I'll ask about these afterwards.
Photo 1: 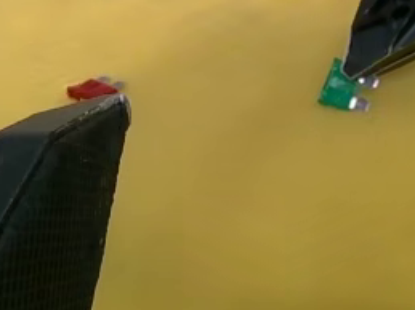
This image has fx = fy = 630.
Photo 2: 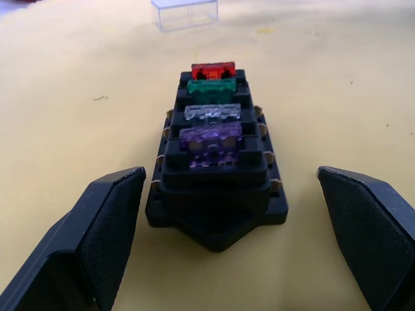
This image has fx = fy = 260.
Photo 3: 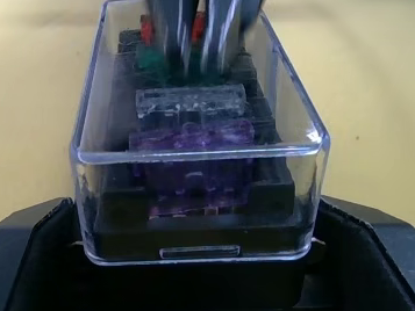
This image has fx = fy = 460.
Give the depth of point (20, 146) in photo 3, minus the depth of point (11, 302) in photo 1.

2.3 inches

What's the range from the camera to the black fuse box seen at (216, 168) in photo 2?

3.3 inches

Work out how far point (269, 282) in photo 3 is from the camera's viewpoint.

3.1 inches

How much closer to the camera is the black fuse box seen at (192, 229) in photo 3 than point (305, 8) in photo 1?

8.9 inches

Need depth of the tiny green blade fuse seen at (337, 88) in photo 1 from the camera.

9.2 inches

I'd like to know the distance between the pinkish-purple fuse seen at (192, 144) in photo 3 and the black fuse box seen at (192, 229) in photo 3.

0.5 inches

